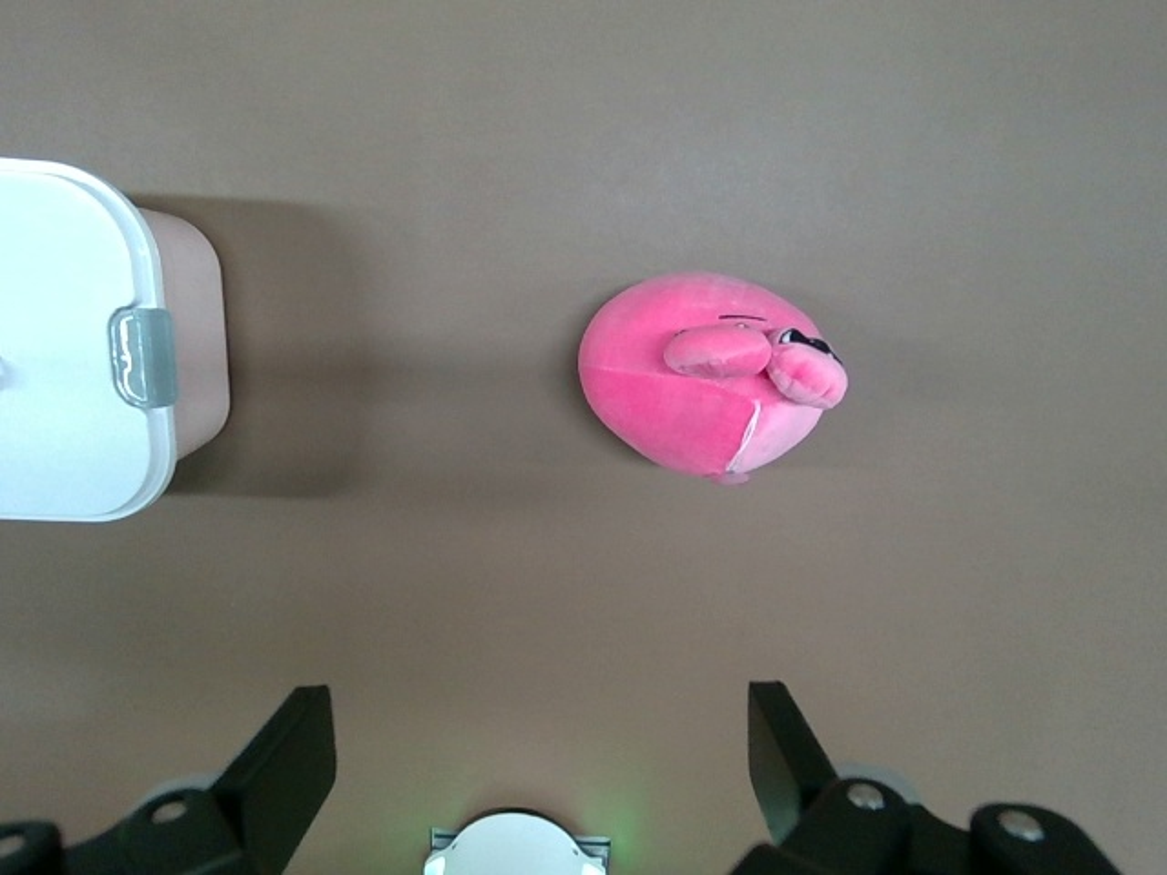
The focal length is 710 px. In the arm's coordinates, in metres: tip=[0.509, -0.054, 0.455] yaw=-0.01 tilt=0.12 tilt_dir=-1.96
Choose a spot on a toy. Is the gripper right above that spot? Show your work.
Toy: at (706, 372)
Spot straight below the gripper: (591, 403)
Error right in the image ≈ 0.072 m
Error up in the image ≈ 0.037 m
Image right, in the arm's axes = (cos(yaw), sin(yaw)) = (cos(-0.01), sin(-0.01)) = (1.000, -0.010)
Image up, in the arm's axes = (-sin(yaw), cos(yaw)) = (0.010, 1.000)
Move = error right × image right + error up × image up = 0.072 × (1.000, -0.010) + 0.037 × (0.010, 1.000) = (0.072, 0.036) m
Target = tip + move = (0.509, -0.054) + (0.072, 0.036) = (0.581, -0.018) m
Distance to move = √(0.072² + 0.036²) = 0.080 m
Lined up (within 0.02 m)? 0.080 ≥ 0.02, so no
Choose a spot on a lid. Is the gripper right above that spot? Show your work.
Lid: at (86, 336)
Spot straight below the gripper: (591, 403)
Error right in the image ≈ -0.324 m
Error up in the image ≈ 0.060 m
Image right, in the arm's axes = (cos(yaw), sin(yaw)) = (cos(-0.01), sin(-0.01)) = (1.000, -0.010)
Image up, in the arm's axes = (-sin(yaw), cos(yaw)) = (0.010, 1.000)
Move = error right × image right + error up × image up = -0.324 × (1.000, -0.010) + 0.060 × (0.010, 1.000) = (-0.323, 0.063) m
Target = tip + move = (0.509, -0.054) + (-0.323, 0.063) = (0.186, 0.009) m
Distance to move = √((-0.323)² + 0.063²) = 0.329 m
Lined up (within 0.02 m)? 0.329 ≥ 0.02, so no
